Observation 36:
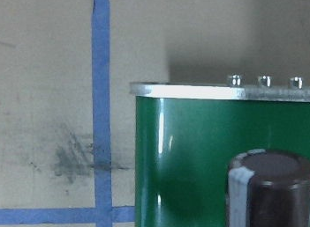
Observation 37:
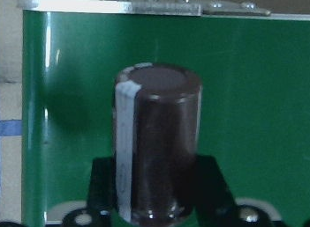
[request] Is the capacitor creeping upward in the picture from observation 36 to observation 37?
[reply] yes
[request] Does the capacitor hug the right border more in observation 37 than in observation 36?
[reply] no
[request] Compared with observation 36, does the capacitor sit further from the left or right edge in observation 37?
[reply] right
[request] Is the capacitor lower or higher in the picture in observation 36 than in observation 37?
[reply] lower
